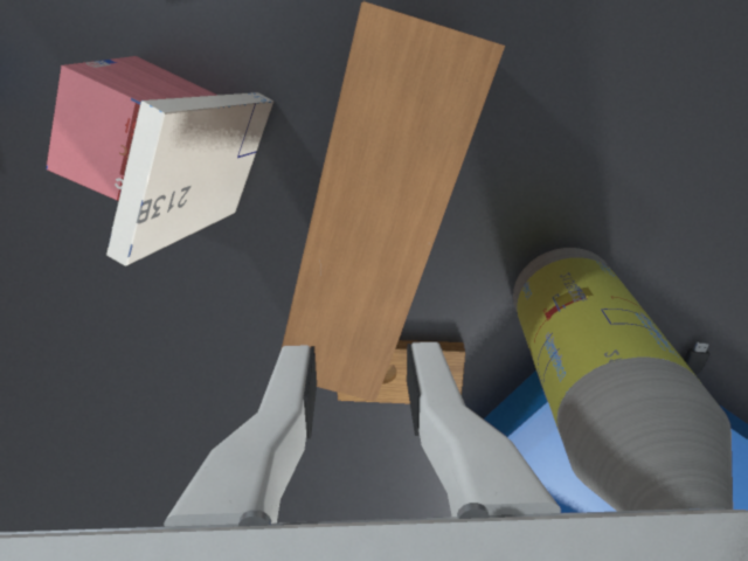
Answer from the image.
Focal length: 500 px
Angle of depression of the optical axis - 62 degrees
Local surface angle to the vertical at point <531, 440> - 90 degrees
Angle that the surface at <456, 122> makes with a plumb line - 90 degrees
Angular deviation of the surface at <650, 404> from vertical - 26 degrees
